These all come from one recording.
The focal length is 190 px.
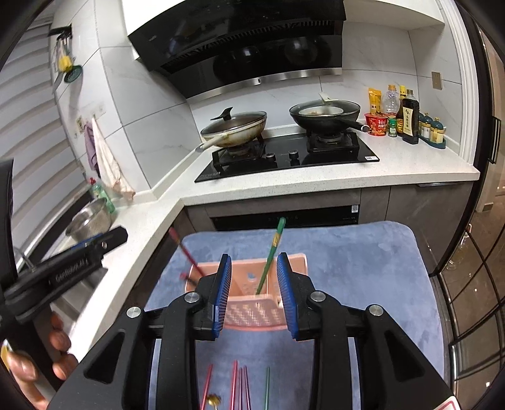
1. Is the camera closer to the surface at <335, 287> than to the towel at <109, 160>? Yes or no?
Yes
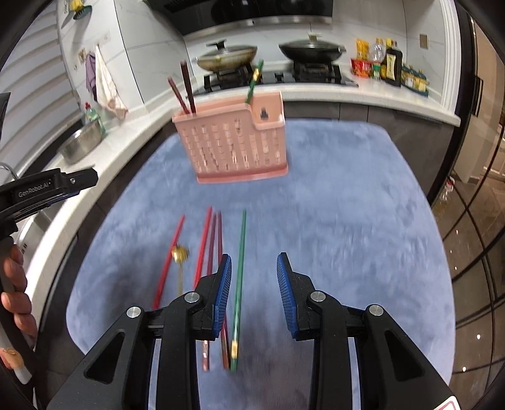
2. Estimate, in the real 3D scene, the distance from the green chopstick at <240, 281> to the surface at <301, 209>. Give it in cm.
14.5
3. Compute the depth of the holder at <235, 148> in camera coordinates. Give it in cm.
32.0
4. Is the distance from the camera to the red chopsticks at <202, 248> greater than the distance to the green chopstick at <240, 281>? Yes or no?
Yes
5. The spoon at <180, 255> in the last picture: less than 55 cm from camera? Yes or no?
Yes
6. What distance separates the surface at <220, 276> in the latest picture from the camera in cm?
9.7
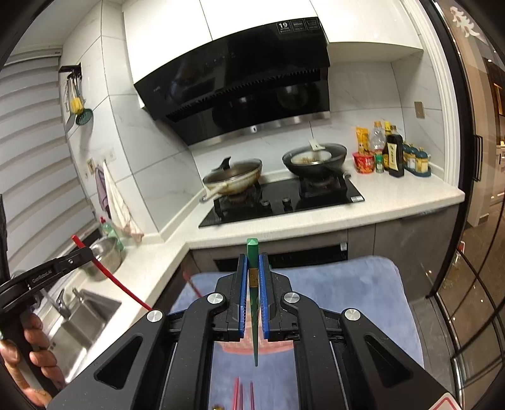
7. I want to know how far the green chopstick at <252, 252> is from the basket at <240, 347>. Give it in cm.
36.9
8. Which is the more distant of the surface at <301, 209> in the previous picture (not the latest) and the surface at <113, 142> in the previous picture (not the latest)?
surface at <113, 142> in the previous picture (not the latest)
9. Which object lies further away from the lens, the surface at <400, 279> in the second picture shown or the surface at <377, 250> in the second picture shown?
surface at <377, 250> in the second picture shown
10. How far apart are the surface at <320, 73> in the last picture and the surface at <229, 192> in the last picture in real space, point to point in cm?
72.1
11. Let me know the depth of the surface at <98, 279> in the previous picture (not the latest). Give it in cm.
27.0
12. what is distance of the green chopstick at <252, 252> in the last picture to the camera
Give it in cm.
12.0
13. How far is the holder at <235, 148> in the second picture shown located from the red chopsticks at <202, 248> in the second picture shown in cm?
17.3
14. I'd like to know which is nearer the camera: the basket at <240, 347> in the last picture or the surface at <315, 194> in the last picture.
basket at <240, 347> in the last picture
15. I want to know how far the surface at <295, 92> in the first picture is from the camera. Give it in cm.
91.1
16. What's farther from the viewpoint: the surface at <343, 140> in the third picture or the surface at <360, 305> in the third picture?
surface at <343, 140> in the third picture
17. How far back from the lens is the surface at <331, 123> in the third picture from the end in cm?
65.4
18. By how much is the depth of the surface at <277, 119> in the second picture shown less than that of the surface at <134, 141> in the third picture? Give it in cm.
41.2
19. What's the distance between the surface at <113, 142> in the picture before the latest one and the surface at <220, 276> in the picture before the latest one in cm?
76.1
